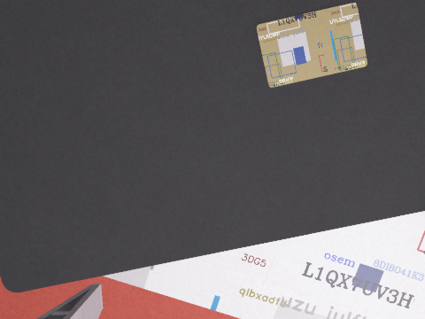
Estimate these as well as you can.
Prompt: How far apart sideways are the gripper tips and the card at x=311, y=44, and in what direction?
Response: 4.9 cm right.

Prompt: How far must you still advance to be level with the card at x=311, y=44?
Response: 29.8 cm.

